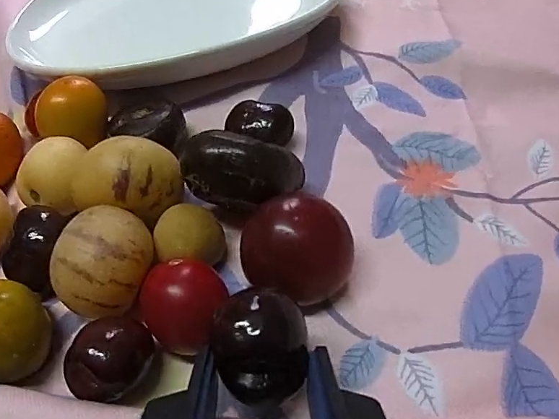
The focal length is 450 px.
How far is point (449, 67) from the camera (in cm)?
23.4
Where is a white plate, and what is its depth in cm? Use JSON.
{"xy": [172, 9], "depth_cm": 30.2}
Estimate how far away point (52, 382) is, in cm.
14.6
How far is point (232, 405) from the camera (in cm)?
13.8
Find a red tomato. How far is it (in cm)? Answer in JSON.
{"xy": [180, 293], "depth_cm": 13.8}
